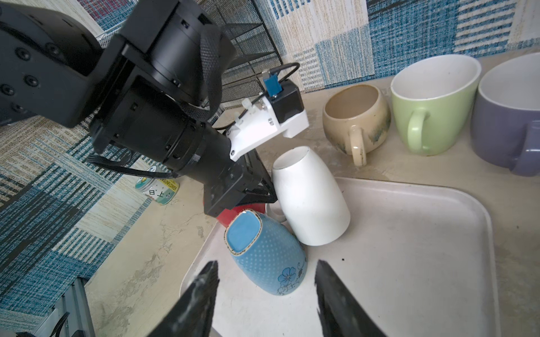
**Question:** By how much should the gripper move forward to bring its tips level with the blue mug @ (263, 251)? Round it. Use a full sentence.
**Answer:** Only counting the approach direction, the blue mug @ (263, 251) is forward of the fingertip plane by 9 centimetres.

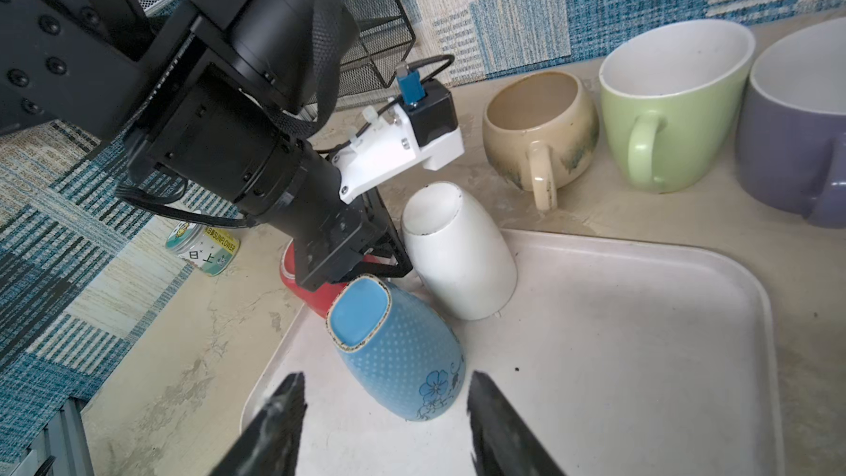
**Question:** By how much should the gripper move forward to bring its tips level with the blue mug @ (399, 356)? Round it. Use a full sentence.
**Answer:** Only counting the approach direction, the blue mug @ (399, 356) is forward of the fingertip plane by 9 centimetres.

